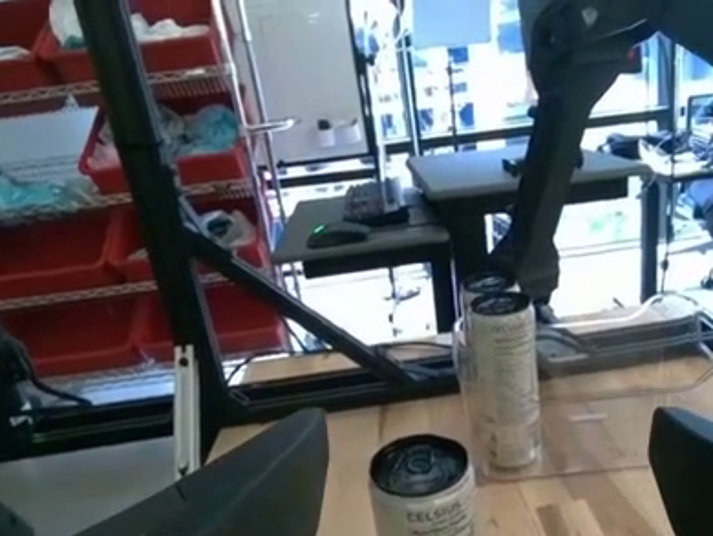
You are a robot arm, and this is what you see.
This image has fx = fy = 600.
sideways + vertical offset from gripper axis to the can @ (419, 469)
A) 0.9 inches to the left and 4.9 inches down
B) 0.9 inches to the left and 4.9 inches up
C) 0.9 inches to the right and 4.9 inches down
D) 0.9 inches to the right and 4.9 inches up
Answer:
A
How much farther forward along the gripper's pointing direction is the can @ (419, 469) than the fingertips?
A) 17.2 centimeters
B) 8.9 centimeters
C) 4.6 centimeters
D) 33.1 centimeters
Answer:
A
